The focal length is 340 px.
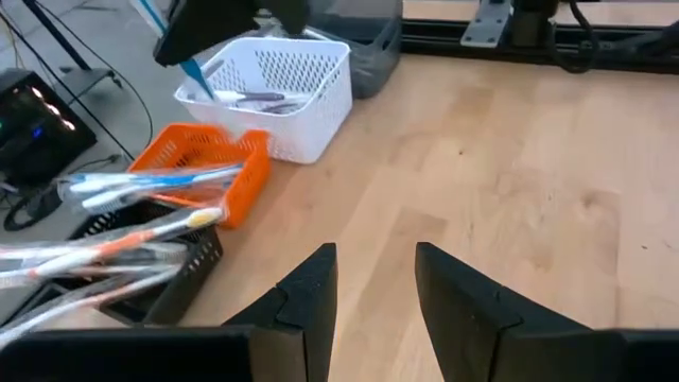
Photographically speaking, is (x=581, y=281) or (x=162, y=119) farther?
(x=162, y=119)

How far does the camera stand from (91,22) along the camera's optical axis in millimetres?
3599

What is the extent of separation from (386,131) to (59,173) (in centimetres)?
234.9

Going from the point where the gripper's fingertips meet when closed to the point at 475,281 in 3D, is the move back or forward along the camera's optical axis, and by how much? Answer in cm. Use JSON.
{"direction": "back", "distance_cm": 3.2}

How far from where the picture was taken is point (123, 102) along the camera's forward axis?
2400 millimetres

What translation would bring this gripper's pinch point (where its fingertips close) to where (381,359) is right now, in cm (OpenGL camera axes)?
(2.1, -11.1, -16.0)

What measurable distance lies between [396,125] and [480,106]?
4.23 inches

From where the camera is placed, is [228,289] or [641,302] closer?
[641,302]

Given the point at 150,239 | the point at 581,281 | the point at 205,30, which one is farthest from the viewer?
the point at 150,239

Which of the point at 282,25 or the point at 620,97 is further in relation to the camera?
the point at 620,97

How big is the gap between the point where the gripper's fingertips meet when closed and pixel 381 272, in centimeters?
21.6

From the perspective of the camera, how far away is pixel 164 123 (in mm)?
2117

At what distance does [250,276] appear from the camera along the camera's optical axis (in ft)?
1.118

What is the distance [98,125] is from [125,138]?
1.181 ft

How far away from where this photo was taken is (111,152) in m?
2.036

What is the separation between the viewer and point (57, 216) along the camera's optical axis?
1738 mm

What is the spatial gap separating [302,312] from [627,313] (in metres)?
0.302

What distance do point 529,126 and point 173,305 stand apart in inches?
16.48

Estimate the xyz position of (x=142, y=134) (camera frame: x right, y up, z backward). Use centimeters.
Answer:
(-122.7, 37.0, -209.7)

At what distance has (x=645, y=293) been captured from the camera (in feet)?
0.861

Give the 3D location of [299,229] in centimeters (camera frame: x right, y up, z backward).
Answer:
(-4.5, -3.7, -36.6)

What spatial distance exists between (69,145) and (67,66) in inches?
41.36

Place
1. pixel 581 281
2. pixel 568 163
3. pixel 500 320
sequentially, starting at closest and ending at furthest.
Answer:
pixel 500 320
pixel 581 281
pixel 568 163

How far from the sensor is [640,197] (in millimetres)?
313

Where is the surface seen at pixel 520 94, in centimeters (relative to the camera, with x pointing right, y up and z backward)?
(22.5, 12.6, -43.1)

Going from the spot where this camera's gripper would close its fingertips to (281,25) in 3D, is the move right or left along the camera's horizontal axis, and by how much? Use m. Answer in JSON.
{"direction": "left", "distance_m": 0.045}

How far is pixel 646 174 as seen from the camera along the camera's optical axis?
327 millimetres
